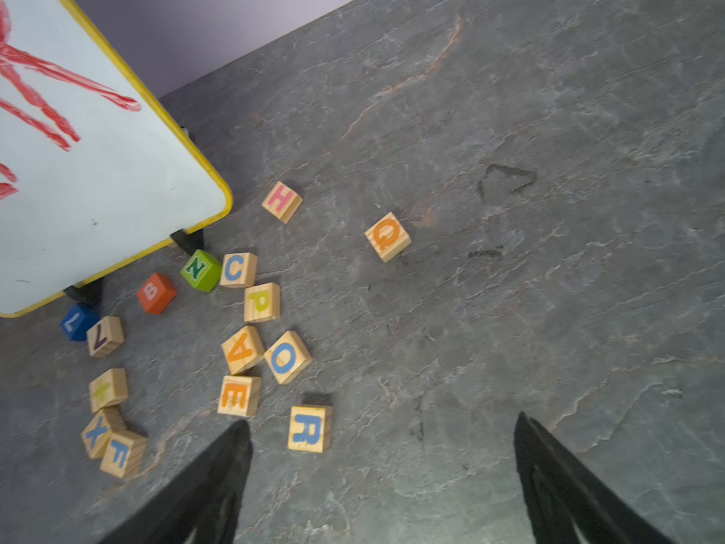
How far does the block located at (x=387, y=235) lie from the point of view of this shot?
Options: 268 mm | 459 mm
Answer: 268 mm
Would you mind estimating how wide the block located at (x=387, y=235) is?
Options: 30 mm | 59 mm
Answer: 30 mm
